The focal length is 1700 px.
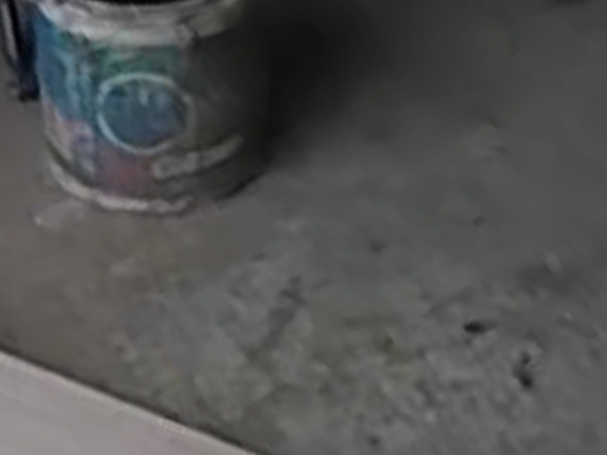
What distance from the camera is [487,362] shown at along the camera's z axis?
121.4 centimetres

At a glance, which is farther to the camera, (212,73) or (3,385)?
(212,73)

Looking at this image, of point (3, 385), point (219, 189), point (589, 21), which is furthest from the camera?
point (589, 21)

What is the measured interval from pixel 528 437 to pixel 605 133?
334mm

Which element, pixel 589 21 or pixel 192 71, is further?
pixel 589 21

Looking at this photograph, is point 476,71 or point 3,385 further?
point 476,71

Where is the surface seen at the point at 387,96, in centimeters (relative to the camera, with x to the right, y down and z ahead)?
(6.6, -10.3, 133.7)

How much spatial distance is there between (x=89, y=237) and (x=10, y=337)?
0.10 meters

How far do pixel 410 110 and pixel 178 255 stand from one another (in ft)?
0.71

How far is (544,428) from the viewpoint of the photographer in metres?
1.17

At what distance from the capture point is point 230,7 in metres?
1.23

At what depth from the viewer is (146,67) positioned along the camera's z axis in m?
1.23

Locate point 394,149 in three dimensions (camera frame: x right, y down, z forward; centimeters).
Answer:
(7.2, -6.2, 134.9)

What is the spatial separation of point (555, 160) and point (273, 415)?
0.35 metres

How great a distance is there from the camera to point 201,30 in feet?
4.00

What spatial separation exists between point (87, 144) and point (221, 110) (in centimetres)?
10.5

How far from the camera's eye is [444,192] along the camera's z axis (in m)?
1.32

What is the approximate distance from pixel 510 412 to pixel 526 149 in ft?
0.88

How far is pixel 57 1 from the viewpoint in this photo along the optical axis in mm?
1203

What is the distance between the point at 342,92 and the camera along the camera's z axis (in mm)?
1309

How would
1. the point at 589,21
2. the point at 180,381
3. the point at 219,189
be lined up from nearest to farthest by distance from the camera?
the point at 180,381 → the point at 219,189 → the point at 589,21

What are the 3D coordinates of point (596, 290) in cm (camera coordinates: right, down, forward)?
(21.8, 4.6, 126.6)

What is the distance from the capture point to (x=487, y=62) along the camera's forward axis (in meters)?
1.41
